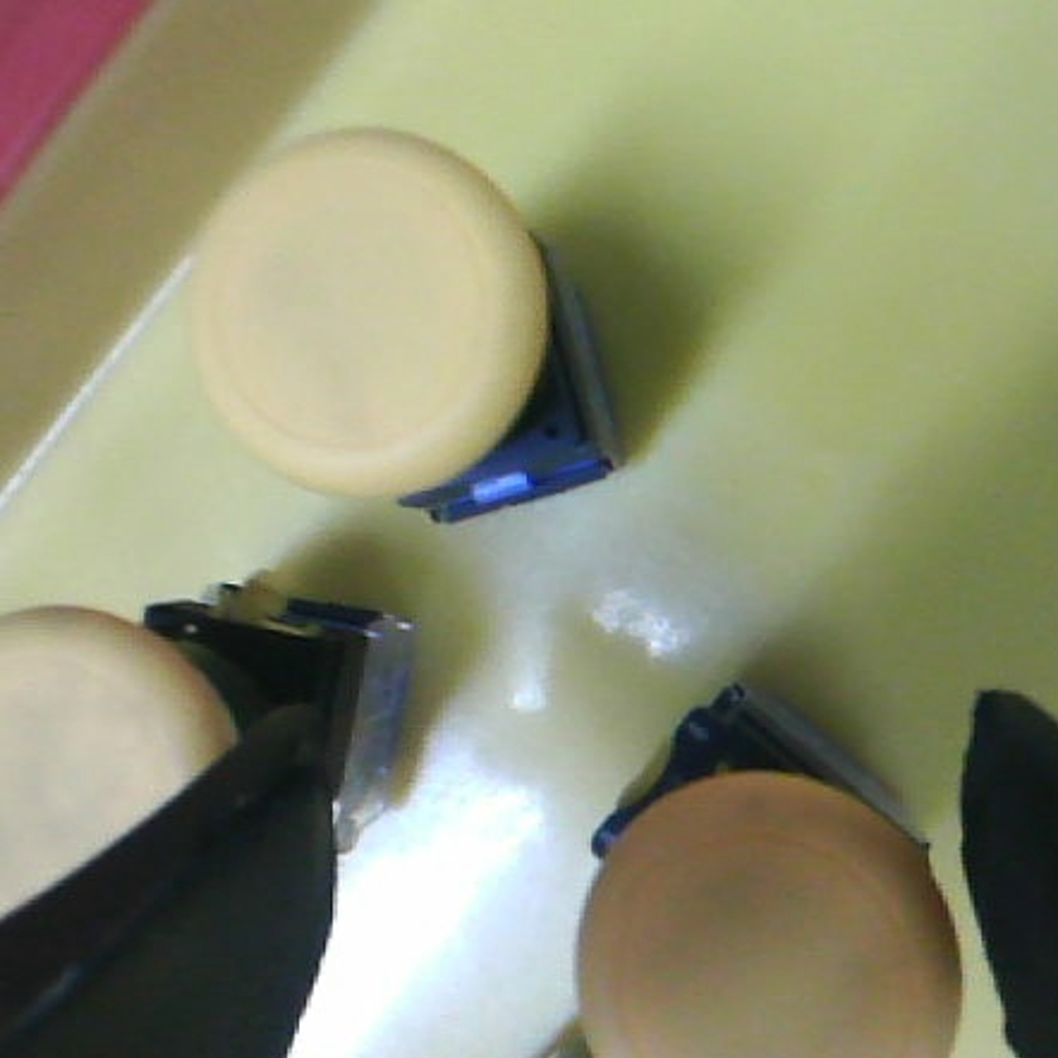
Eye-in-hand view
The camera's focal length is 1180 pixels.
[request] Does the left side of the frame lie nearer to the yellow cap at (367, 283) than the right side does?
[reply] yes
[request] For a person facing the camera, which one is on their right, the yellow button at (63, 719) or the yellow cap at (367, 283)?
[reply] the yellow button
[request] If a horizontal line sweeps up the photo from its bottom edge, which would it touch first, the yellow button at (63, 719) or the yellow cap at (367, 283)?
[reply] the yellow button
